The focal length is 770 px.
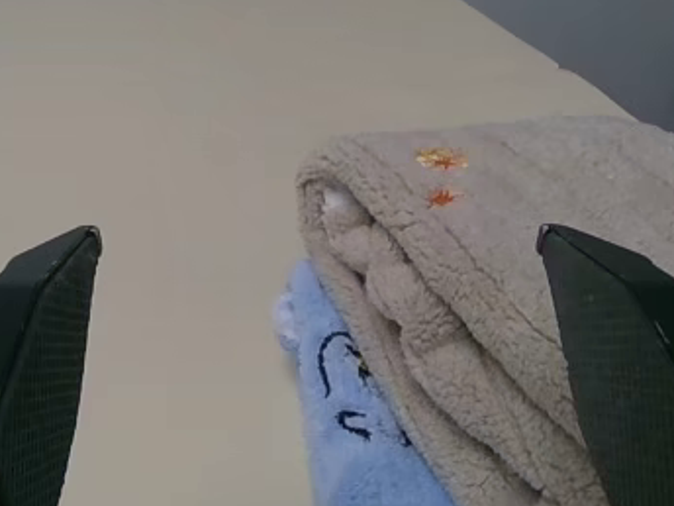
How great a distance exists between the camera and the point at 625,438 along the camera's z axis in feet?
0.333

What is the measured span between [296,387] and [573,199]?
12.5 cm

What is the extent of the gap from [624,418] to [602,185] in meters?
0.114

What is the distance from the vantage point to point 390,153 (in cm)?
22.0

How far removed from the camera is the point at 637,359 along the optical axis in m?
0.099

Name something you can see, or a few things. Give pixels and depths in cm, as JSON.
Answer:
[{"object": "light blue cloth", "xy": [373, 455], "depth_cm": 19.8}]

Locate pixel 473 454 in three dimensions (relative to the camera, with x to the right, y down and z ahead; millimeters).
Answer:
(31, 47, 187)

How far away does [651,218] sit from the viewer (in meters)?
0.196

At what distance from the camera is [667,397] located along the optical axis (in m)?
0.091

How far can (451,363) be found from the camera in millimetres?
185

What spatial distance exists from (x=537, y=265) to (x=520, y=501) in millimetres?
51

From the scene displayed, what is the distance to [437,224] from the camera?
0.630 ft

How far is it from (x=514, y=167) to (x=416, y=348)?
0.057m

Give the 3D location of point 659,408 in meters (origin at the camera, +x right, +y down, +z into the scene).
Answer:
(0.037, 0.018, 0.093)

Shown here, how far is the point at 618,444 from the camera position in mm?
103
